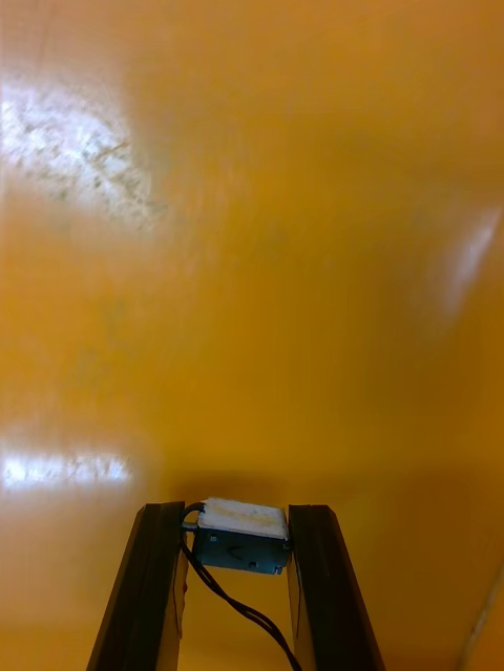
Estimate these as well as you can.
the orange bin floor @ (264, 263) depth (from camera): 95 mm
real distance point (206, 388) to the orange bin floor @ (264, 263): 34 mm
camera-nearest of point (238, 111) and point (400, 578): point (238, 111)
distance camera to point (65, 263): 92 mm
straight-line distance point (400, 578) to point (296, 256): 104 mm
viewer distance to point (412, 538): 120 mm
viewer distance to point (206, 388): 103 mm
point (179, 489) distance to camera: 110 mm
